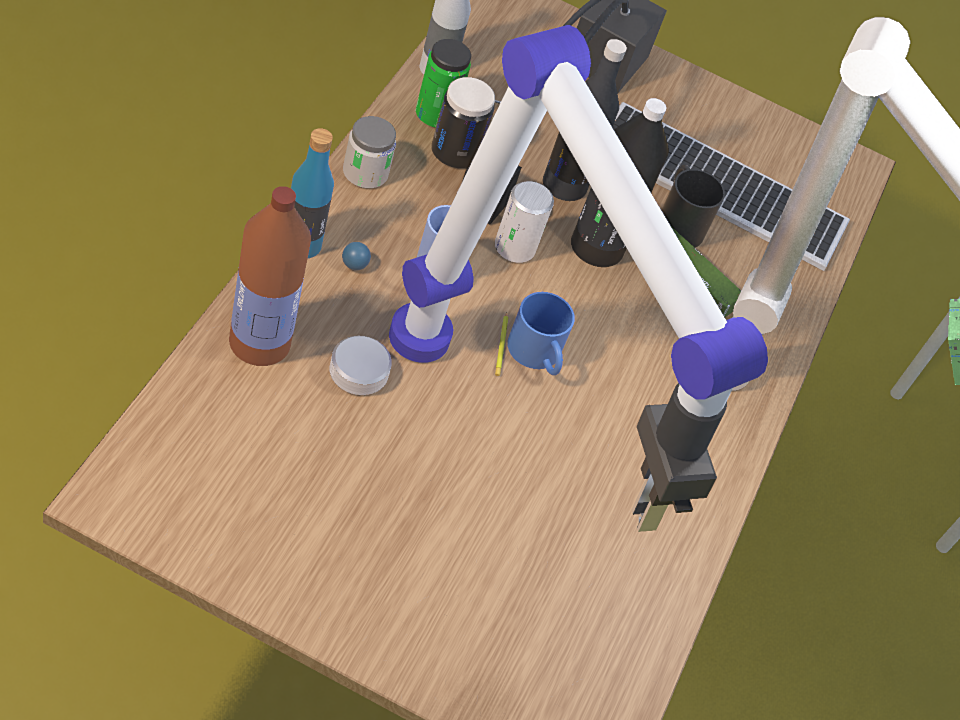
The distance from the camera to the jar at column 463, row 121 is 2.4 metres.
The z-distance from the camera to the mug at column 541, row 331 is 2.3 metres.
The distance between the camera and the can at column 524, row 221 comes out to 2.3 metres.
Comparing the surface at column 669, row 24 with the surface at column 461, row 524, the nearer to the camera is the surface at column 461, row 524.
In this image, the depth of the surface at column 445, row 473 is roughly 2.1 metres.
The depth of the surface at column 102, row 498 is 2.0 metres.
